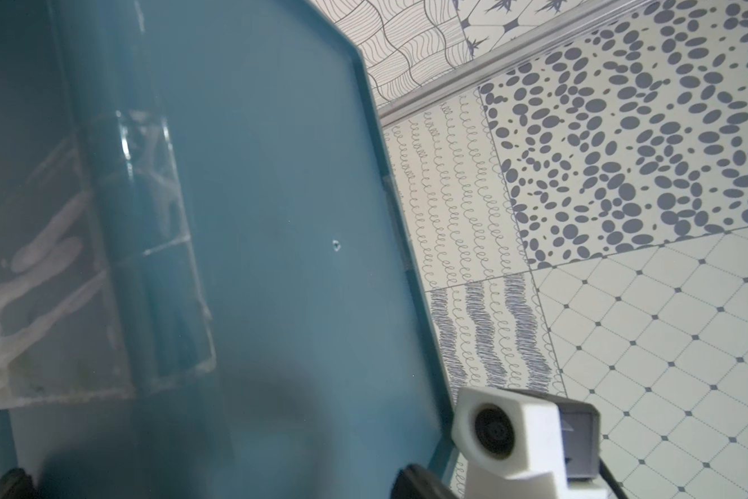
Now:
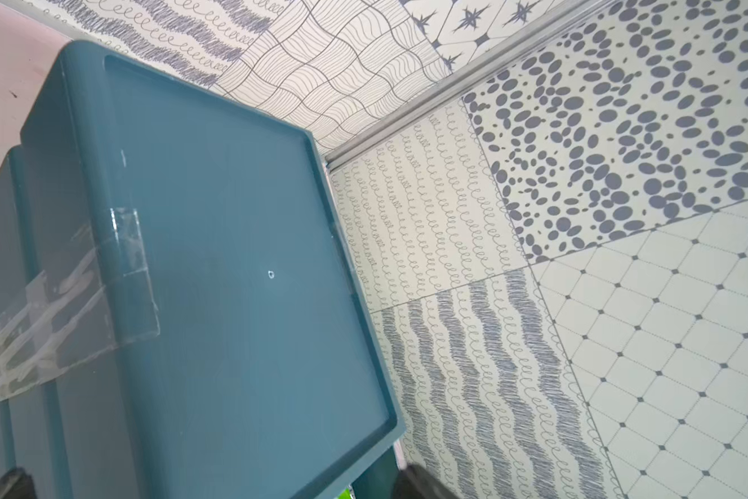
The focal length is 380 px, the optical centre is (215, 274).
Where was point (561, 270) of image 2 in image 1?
[563, 279]
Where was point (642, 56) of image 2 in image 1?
[673, 63]
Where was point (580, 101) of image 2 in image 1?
[602, 104]
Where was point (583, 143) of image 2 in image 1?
[601, 149]
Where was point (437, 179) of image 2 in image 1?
[444, 172]
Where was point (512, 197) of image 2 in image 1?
[521, 198]
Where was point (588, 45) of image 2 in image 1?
[618, 45]
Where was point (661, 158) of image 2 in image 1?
[679, 173]
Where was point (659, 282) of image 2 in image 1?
[661, 299]
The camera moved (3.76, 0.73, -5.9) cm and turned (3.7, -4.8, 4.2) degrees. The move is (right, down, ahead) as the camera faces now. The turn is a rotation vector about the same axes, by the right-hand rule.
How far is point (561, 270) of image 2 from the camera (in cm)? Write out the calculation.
In image 1: (563, 279)
Lens distortion: small
Corrected for the turn = (563, 279) rotated by (-3.7, 4.8, -4.2) degrees = (627, 276)
Disparity in x = 627 - 561 = 66 px
Pixels from centre = 627 - 215 = 412 px
Depth = (focal length * move right - pixels from centre * move ahead) / disparity = (380 * 3.76 - 412 * (-5.9)) / 66 = (1428.8 - (-2430.8)) / 66 = 3859.6 / 66 = 58.5 cm
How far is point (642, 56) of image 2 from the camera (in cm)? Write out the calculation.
In image 1: (673, 63)
Lens distortion: small, but non-square pixels can throw off triangulation
Estimated depth ≈ 54.6 cm
